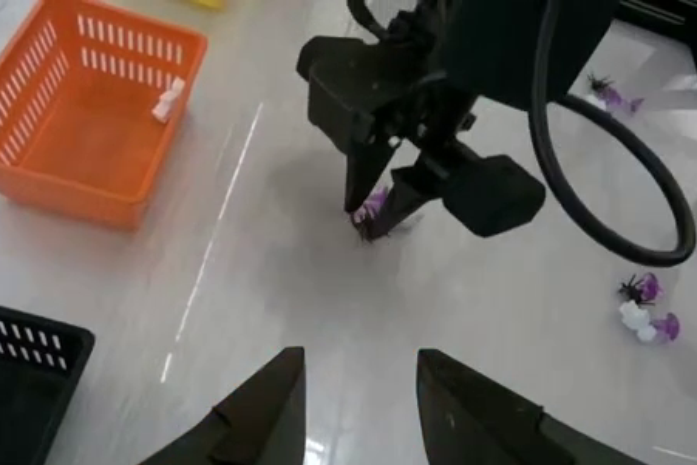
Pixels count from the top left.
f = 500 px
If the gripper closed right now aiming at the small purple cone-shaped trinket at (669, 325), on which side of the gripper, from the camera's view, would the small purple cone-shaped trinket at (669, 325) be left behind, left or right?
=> right
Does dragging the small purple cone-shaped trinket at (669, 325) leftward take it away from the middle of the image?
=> no
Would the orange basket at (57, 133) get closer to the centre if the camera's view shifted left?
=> yes
